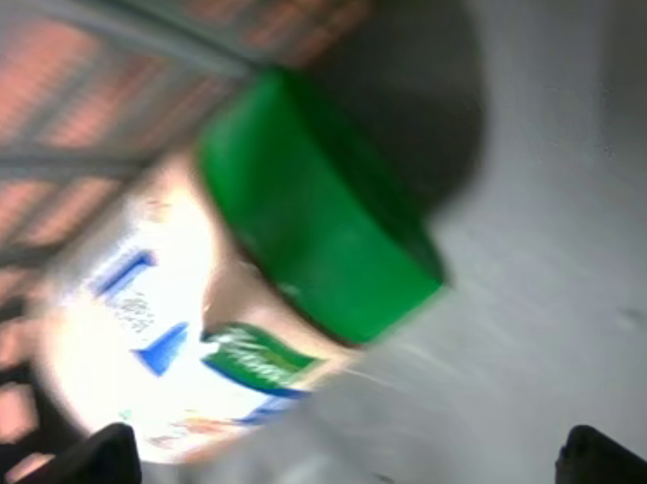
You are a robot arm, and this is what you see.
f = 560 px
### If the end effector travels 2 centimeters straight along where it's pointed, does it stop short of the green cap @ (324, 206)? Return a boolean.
True

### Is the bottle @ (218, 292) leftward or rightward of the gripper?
Left.

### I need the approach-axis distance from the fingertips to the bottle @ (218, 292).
2.6 centimeters.

